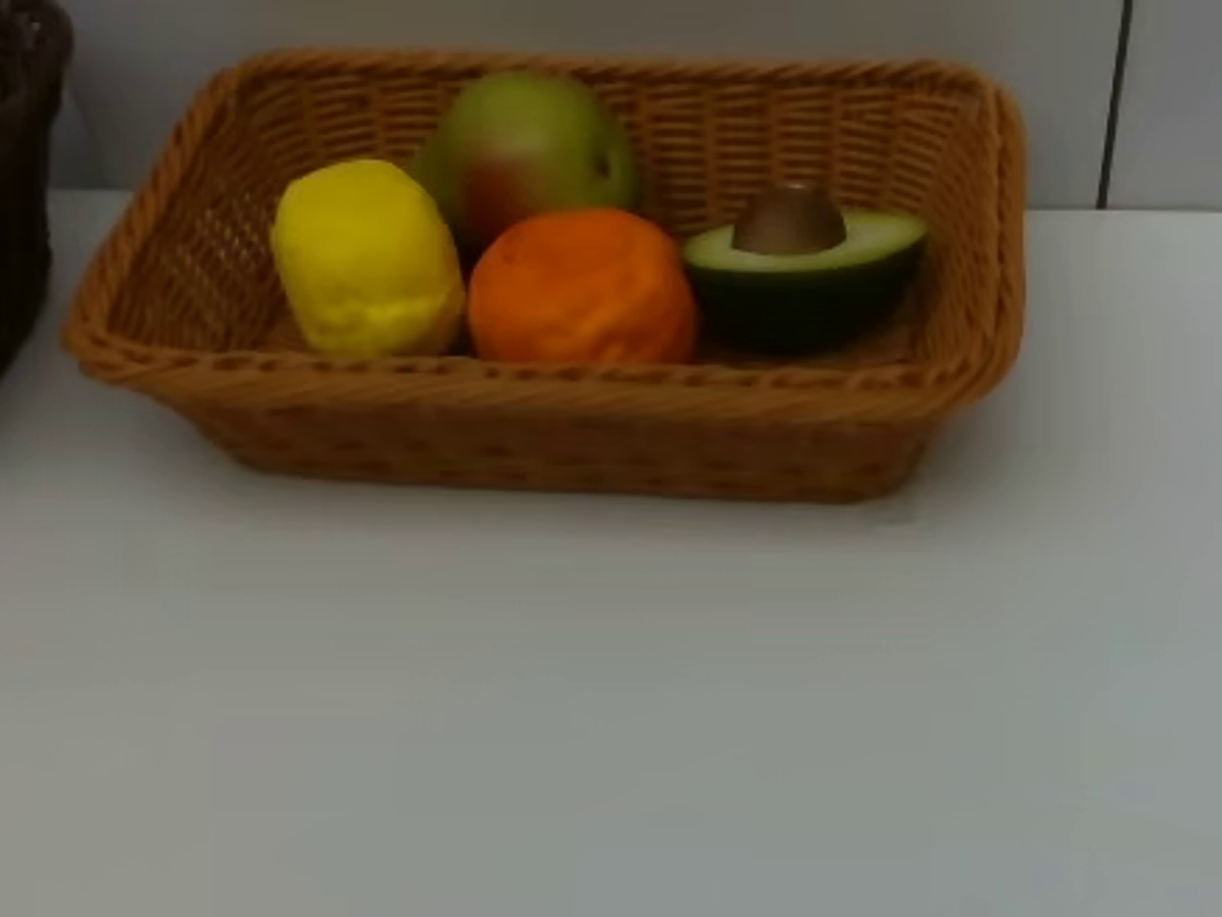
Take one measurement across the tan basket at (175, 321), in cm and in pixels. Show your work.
Real span: about 29.4 cm
Edges: (92, 266), (1022, 284)
Span in pixels = sqrt((1022 - 92)^2 + (284 - 266)^2) = 930 px
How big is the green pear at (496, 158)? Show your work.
Real span: about 7.4 cm
Edges: (419, 180), (621, 123)
Span in pixels = sqrt((621 - 419)^2 + (180 - 123)^2) = 210 px
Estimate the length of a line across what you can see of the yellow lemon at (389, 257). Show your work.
Real span: about 5.7 cm
Edges: (281, 279), (452, 245)
Span in pixels = sqrt((452 - 281)^2 + (279 - 245)^2) = 174 px
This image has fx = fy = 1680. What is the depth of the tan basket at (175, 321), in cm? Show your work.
Depth = focal length * real span / span in pixels = 1680 * 29.4 / 930 = 53.1 cm
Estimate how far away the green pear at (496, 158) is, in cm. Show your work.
Depth = focal length * real span / span in pixels = 1680 * 7.4 / 210 = 59.2 cm
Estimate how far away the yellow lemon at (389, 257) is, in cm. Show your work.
Depth = focal length * real span / span in pixels = 1680 * 5.7 / 174 = 55.0 cm
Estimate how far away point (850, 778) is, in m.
0.48
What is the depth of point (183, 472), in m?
0.59
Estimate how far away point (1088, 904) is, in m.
0.45
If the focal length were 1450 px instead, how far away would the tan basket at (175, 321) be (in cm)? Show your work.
Depth = focal length * real span / span in pixels = 1450 * 29.4 / 930 = 45.8 cm
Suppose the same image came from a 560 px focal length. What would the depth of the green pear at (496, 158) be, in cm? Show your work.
Depth = focal length * real span / span in pixels = 560 * 7.4 / 210 = 19.7 cm
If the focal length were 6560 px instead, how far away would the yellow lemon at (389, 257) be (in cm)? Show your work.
Depth = focal length * real span / span in pixels = 6560 * 5.7 / 174 = 214.9 cm
